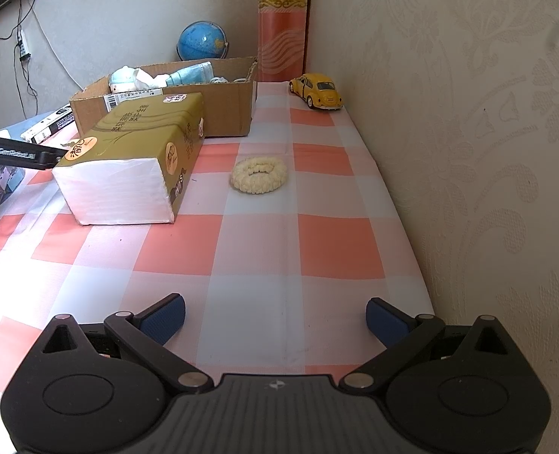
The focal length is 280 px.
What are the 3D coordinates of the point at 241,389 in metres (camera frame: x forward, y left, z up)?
(0.053, 0.008, -0.035)

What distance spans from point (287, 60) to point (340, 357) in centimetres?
87.2

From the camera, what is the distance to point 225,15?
3.133 ft

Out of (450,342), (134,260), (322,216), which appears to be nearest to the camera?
(450,342)

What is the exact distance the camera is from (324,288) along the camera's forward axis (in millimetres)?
164

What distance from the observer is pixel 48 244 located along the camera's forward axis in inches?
7.08

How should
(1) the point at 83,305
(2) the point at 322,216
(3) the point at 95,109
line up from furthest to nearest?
(3) the point at 95,109
(2) the point at 322,216
(1) the point at 83,305

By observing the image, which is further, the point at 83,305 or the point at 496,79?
the point at 83,305

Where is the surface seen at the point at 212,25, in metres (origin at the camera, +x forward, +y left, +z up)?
(0.879, 0.262, 0.800)

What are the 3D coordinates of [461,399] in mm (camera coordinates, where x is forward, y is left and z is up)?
(43, -39, -37)

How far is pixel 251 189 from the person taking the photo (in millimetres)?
224

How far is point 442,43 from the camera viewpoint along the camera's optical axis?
5.56 inches

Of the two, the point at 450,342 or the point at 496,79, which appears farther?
the point at 496,79

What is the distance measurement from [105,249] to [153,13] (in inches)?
50.91

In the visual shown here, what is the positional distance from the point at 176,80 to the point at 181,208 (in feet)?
0.61

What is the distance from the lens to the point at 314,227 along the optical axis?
0.20 meters

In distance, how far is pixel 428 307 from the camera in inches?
6.12

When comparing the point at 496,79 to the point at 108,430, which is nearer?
the point at 108,430

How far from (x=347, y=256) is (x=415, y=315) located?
6.0cm

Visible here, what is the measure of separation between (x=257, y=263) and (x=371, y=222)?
0.308 ft

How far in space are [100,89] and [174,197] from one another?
0.896 feet

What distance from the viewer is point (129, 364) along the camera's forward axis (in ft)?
0.19

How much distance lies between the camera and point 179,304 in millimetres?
130
